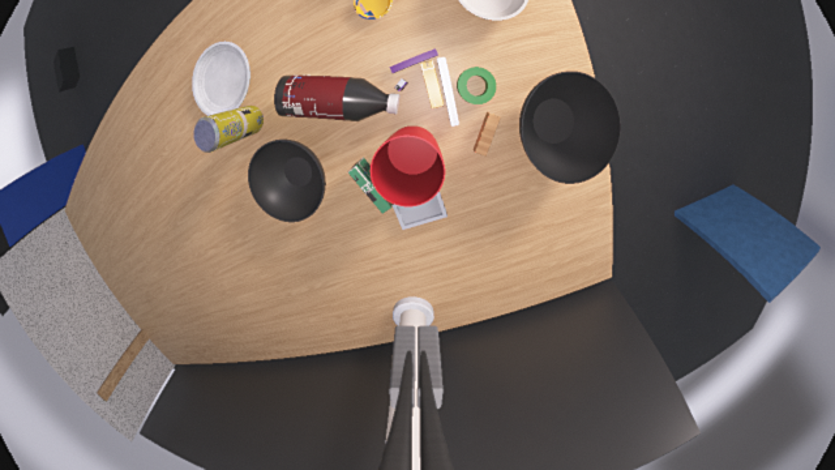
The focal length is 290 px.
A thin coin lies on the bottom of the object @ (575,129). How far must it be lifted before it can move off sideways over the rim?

~3 inches

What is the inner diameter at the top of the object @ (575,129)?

~6 inches

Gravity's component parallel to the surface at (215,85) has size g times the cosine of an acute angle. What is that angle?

~90°

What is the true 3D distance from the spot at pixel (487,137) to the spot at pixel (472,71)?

~4 inches

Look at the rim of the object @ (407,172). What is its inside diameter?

~3 inches

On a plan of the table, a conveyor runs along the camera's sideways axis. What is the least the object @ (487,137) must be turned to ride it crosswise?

~13°

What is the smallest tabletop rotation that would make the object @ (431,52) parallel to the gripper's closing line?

~23°

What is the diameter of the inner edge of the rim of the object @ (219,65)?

~5 inches

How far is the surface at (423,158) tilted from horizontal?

~0°

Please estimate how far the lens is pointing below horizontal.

~60°

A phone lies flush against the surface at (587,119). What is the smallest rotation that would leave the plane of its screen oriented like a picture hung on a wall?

~41°

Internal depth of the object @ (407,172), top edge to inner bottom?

~5 inches

